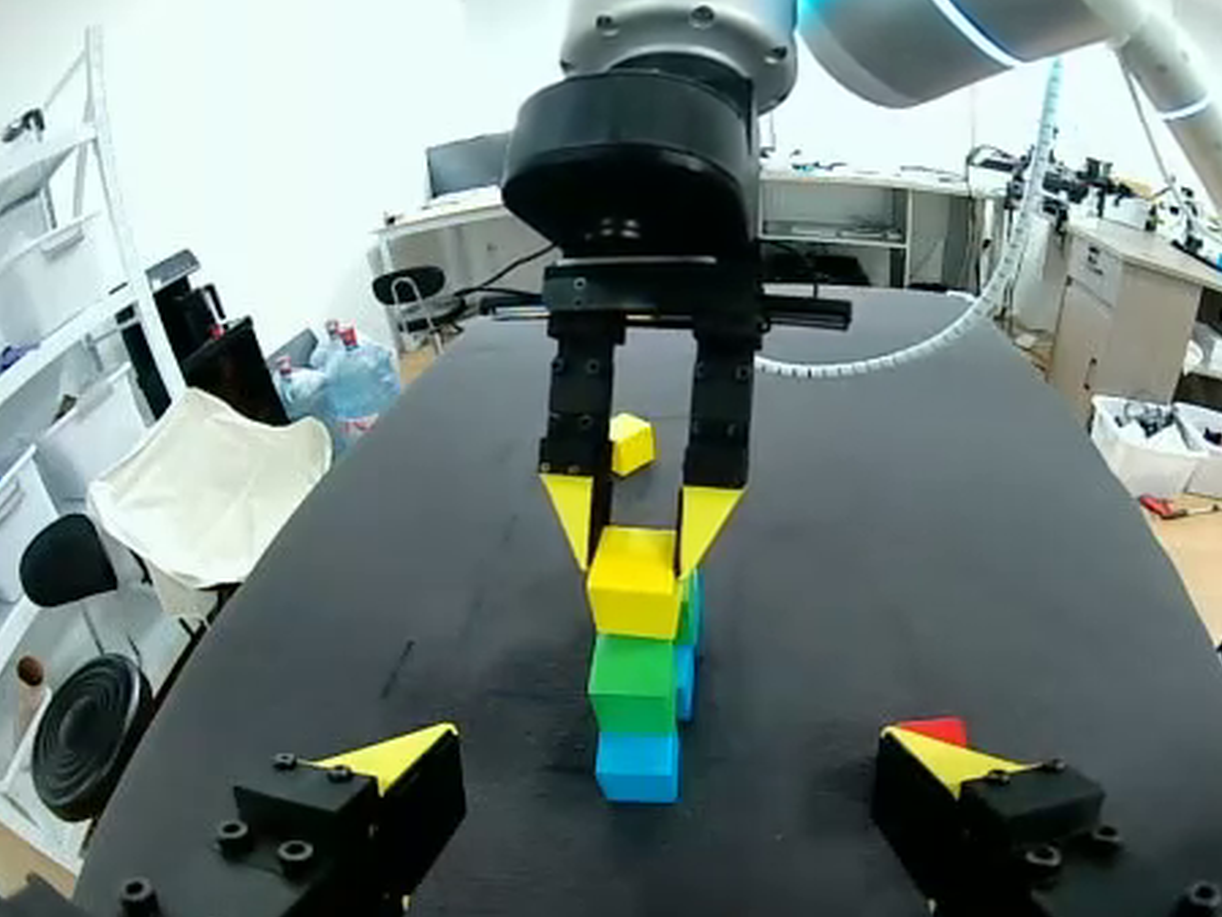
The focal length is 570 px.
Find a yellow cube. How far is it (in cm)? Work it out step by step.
Pixel: (630, 583)
Endpoints: (630, 636), (640, 527)
Size in pixels = √((640 − 630)² + (636 − 527)²) = 109 px
Real size ≈ 4.1 cm
Distance = focal length × real size / size in pixels = 570 × 4.1 / 109 = 21.4 cm
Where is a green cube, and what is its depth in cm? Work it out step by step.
Pixel: (630, 665)
Endpoints: (632, 638), (632, 733)
Size in pixels = 733 − 638 = 95 px
Real size ≈ 3.8 cm
Distance = focal length × real size / size in pixels = 570 × 3.8 / 95 = 22.8 cm
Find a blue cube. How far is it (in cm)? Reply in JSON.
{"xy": [635, 760], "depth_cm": 21.1}
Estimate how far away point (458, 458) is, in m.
0.453
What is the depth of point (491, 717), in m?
0.266
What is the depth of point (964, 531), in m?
0.337
